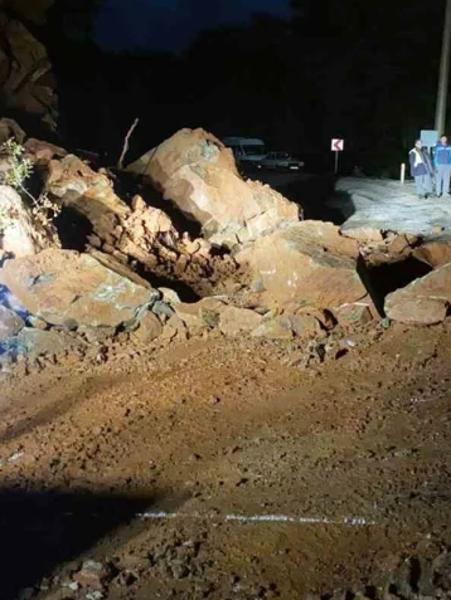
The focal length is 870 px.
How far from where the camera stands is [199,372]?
9.20 meters

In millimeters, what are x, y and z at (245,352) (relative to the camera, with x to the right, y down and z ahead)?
(214, 575, 9692)

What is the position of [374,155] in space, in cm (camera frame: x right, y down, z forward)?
(798, -775, 4619)

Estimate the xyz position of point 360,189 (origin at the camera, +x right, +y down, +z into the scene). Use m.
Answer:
(3.29, -2.70, 21.08)

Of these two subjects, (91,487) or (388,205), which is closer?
(91,487)

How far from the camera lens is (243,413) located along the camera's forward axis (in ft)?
26.6

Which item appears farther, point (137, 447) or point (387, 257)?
point (387, 257)

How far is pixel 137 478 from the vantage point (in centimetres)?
683

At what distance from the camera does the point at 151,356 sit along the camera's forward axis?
31.9 ft

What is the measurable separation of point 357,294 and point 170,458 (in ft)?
13.6

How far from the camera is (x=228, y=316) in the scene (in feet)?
34.3

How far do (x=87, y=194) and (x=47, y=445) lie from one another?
617 cm

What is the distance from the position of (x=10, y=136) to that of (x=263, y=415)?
7902mm

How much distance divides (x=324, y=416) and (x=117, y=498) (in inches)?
87.0

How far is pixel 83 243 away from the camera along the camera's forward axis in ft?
39.4

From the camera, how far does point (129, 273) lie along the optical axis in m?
11.0

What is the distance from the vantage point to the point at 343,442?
23.9 ft

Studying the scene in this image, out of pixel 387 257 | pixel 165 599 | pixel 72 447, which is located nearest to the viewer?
pixel 165 599

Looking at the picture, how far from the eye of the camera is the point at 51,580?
5.38m

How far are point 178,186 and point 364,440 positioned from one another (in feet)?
26.8

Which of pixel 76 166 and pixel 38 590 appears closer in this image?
pixel 38 590

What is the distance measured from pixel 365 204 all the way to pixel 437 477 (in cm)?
1283

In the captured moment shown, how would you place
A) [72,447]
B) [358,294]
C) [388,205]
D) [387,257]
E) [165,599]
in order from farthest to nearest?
1. [388,205]
2. [387,257]
3. [358,294]
4. [72,447]
5. [165,599]
